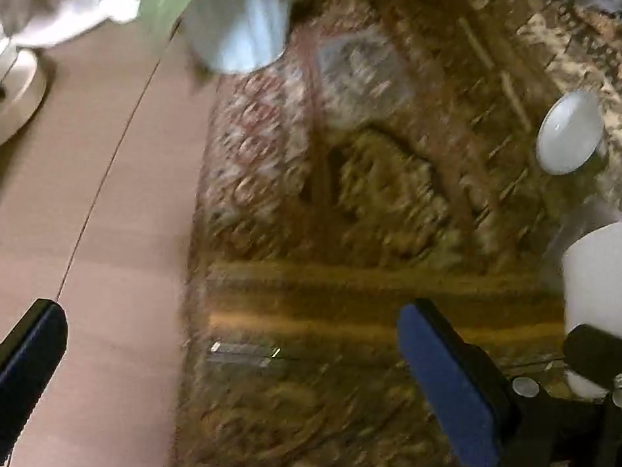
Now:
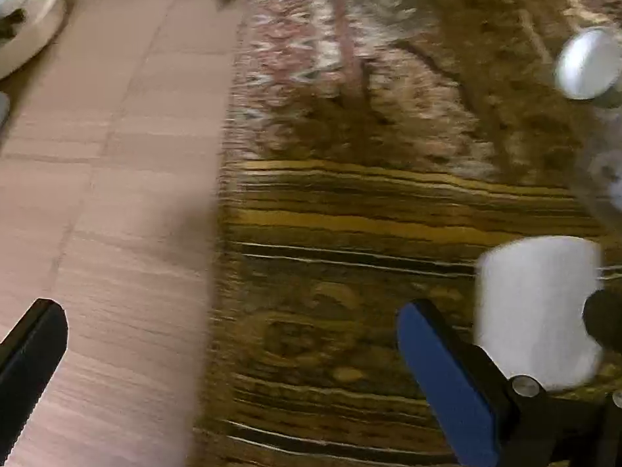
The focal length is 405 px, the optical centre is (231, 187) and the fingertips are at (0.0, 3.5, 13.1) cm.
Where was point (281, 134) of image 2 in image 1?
[247, 233]
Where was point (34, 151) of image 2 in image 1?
[15, 237]
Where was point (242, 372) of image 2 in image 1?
[205, 462]
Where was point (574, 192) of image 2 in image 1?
[544, 277]
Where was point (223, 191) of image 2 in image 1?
[191, 291]
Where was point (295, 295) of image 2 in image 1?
[256, 395]
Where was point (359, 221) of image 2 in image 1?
[320, 324]
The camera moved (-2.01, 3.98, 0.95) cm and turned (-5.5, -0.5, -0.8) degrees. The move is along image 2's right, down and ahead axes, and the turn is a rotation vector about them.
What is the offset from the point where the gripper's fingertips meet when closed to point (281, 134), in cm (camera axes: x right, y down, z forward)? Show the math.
Match in image 1: (247, 233)
Lens distortion: small
Corrected for the turn = (247, 233) rotated by (5.5, 0.5, 0.8) degrees = (250, 194)
Parallax in y = 194 - 134 = 60 px
Pixels from centre = 194 - 187 = 7 px
Depth = (focal length × move down - pixels from centre × move ahead) / parallax = (405 × 3.98 - 7 × 0.95) / 60 = (1611.9 - 6.65) / 60 = 1605.25 / 60 = 26.8 cm
Right of the camera = (x - centre x) × depth / focal length = (281 - 231) × 26.8 / 405 = 3.3 cm
Down from the camera = (y - centre y) × depth / focal length = (134 - 187) × 26.8 / 405 = -3.5 cm
From the fingertips = (right, down, depth) - fingertips = (3.3, -3.5, 26.8) - (0.0, 3.5, 13.1) = (3.3, -7.0, 13.7) cm
Would closing now pinch that exact spot? no
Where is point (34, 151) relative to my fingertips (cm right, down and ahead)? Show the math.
Match in image 1: (15, 237)
Lens distortion: too large to triangulate
Estimated depth ≈ 29.9 cm
Right of the camera ≈ -16.0 cm
Down from the camera ≈ -2.9 cm
From the fingertips = (right, down, depth) - fingertips = (-16.0, -2.9, 29.9) - (0.0, 3.5, 13.1) = (-16.0, -6.4, 16.8) cm
Would closing now pinch that exact spot? no
